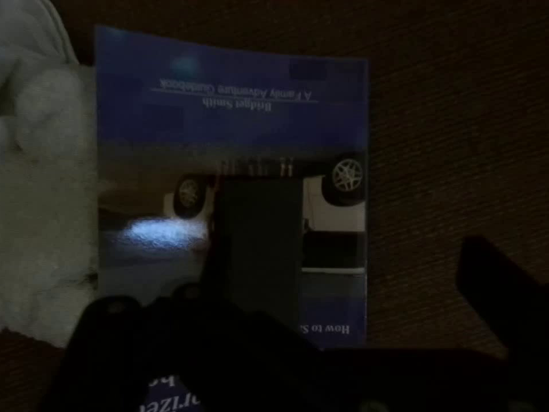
<question>Estimate how far the bluish booklet at [233, 121] lies from pixel [59, 126] in the physical scene. A rough figure will do.</question>
<answer>87 mm.</answer>
<question>Estimate how far pixel [431, 36] lies from pixel [329, 324] in the physical scene. A rough figure will do.</question>
<answer>186 mm.</answer>
<question>Estimate how far pixel [467, 105] lies from pixel [431, 243] in the physical scene. A rough figure will do.</question>
<answer>87 mm.</answer>
<question>Estimate how far pixel [365, 280] lies from pixel [347, 153] in the physical scene. A rough figure will do.</question>
<answer>76 mm.</answer>
<question>Let me know the depth of pixel [59, 126]. A rough figure will do.</question>
<answer>197 mm.</answer>
<question>The bluish booklet at [233, 121] is how far from the camera? A rough figure will do.</question>
<answer>232 mm.</answer>
<question>Work out how far pixel [467, 105] is from the camera's viewpoint. A rough figure will do.</question>
<answer>258 mm.</answer>
<question>the depth at pixel [329, 324]? A rough figure will do.</question>
<answer>251 mm.</answer>
